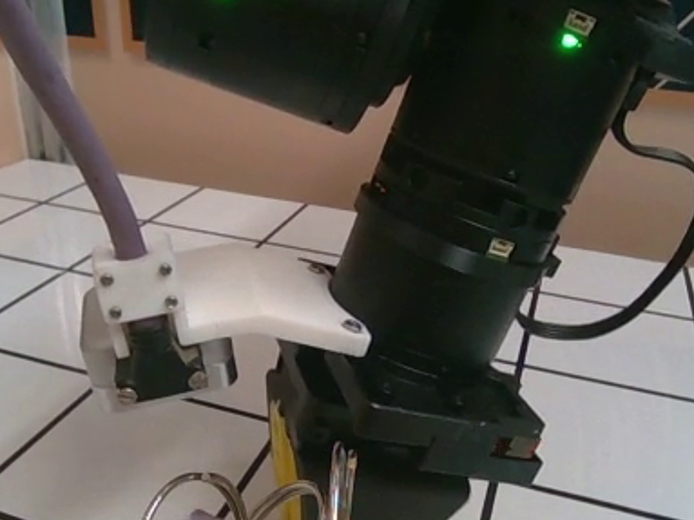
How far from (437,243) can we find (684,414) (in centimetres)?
24.0

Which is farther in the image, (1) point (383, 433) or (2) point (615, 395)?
(2) point (615, 395)

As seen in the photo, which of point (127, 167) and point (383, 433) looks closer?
point (383, 433)

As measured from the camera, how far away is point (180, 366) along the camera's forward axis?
0.19 metres

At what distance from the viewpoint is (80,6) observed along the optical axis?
28.26 inches

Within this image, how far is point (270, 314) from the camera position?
190 mm

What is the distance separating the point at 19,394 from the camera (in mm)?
346

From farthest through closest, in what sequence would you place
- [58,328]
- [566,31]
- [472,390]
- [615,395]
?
[58,328]
[615,395]
[472,390]
[566,31]

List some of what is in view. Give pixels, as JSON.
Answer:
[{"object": "keyring", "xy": [339, 486]}]

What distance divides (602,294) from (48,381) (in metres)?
0.35

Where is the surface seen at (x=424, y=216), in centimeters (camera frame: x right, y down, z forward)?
(2.1, -1.1, 19.5)

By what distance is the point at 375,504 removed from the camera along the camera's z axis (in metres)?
0.21

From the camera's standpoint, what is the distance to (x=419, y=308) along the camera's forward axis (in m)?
0.20

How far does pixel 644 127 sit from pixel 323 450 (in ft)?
1.59

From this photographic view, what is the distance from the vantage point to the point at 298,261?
0.766 ft

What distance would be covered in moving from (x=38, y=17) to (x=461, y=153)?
2.162 ft

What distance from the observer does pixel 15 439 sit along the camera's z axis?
31.4cm

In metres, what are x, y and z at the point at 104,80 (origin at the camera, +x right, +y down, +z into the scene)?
(-0.248, -0.182, 0.738)
